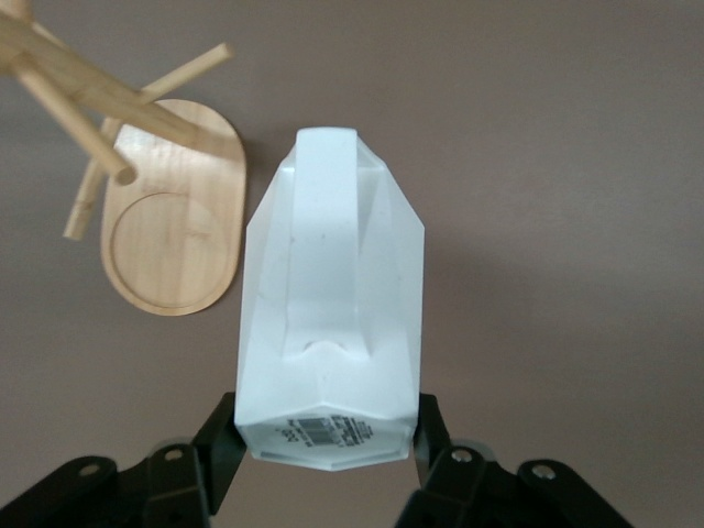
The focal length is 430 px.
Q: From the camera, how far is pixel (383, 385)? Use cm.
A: 12.7 centimeters
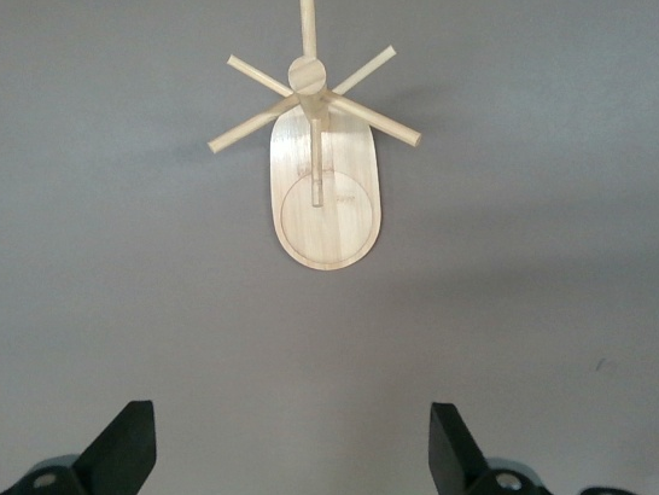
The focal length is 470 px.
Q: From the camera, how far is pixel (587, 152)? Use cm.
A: 59.5 centimeters
